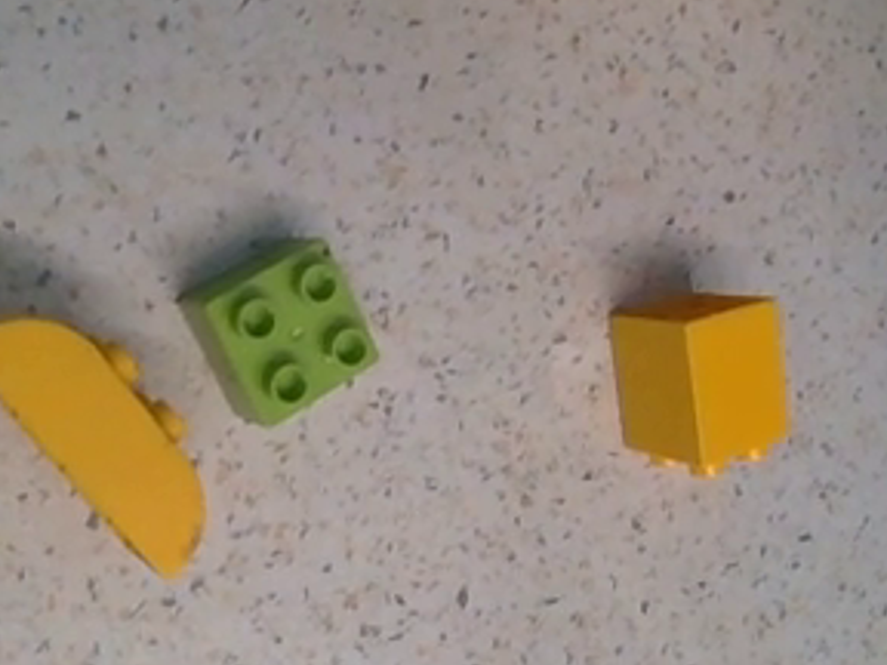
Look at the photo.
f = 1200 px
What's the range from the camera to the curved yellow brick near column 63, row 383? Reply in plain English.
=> 227 mm or so.
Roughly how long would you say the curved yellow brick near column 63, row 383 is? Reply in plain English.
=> It measures roughly 57 mm.
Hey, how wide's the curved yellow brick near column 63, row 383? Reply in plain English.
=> Looks like 20 mm.
